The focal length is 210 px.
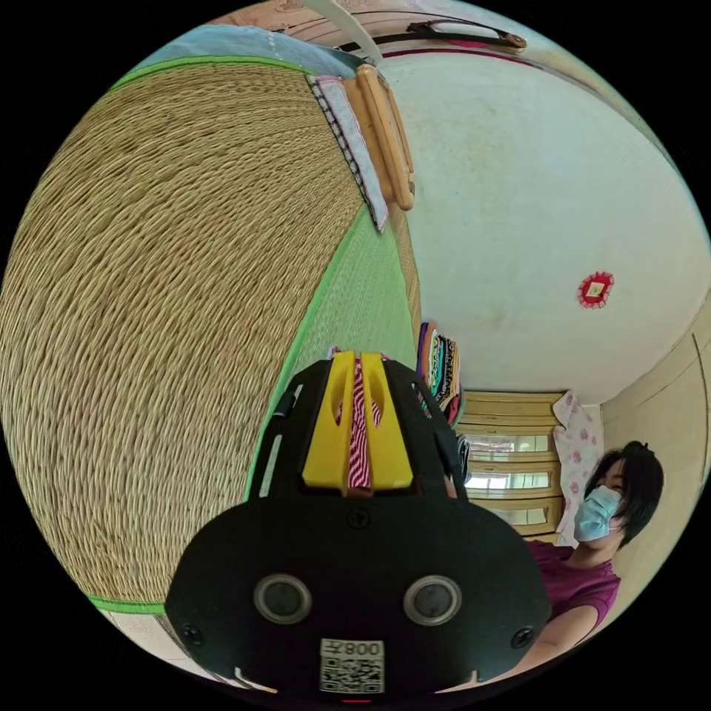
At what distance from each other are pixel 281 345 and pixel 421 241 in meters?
1.167

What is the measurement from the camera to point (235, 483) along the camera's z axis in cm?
15.8

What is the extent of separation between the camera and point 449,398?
144.9cm

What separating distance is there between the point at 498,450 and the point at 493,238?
251.4 cm

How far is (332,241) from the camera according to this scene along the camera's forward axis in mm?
318

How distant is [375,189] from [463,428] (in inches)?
109.81

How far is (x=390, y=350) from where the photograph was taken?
0.738 metres

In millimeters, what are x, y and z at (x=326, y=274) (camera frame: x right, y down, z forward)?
(-48, -134, 303)

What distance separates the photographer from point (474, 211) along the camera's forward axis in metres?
0.797

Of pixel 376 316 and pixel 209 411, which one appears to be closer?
pixel 209 411

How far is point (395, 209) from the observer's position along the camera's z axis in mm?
724

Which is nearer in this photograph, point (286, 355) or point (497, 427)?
point (286, 355)

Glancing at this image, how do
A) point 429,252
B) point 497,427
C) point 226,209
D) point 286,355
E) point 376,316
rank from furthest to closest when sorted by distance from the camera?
point 497,427 > point 429,252 > point 376,316 > point 286,355 > point 226,209

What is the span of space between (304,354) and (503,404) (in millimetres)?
3027

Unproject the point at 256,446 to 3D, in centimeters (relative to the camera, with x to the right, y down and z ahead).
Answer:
(-10.2, 8.7, 18.6)

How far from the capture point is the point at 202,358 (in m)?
0.137

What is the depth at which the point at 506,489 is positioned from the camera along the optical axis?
1928mm

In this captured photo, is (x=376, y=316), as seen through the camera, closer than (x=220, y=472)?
No

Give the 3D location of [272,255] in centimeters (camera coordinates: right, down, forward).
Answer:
(-9.3, -11.6, 20.1)

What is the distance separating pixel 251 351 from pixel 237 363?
2.0 cm

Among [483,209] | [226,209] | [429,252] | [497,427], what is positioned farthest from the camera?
[497,427]

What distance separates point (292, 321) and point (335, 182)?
0.295m

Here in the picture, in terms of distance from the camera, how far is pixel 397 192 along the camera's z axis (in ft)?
1.584
